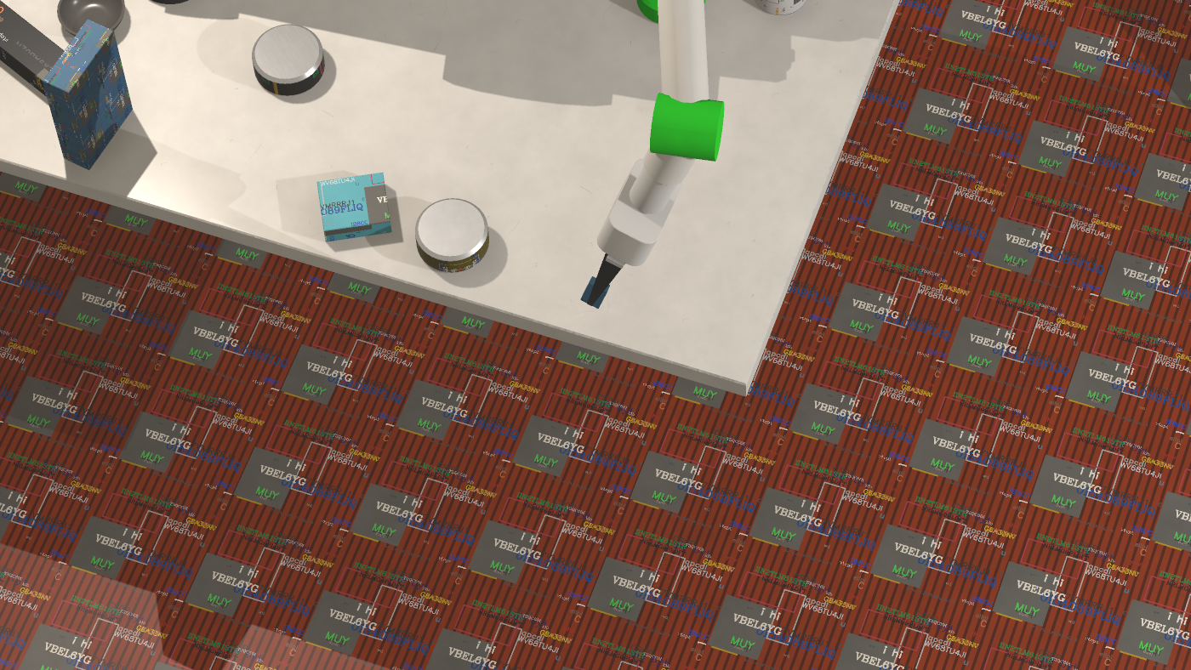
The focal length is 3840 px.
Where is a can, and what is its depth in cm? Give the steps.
Position in the image: (452, 235)
Edges: (452, 198), (452, 272)
Size in pixels = 272 − 198 = 74 px
Real size ≈ 9.0 cm
Depth = focal length × real size / size in pixels = 3840 × 9.0 / 74 = 467.0 cm
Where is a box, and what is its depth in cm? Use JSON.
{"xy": [88, 94], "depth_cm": 445.3}
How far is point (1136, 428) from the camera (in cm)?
503.2
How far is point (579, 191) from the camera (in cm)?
451.7
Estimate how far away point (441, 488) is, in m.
5.02
